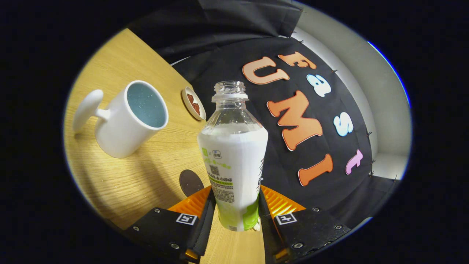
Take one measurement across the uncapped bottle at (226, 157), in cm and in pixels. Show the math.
Actual size ≈ 5.0 cm
Edge pixels: (205, 164), (266, 147)
Size in pixels = √((266 − 205)² + (164 − 147)²) = 63 px
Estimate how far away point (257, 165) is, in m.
0.091
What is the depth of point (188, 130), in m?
0.347
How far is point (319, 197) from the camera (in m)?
0.588
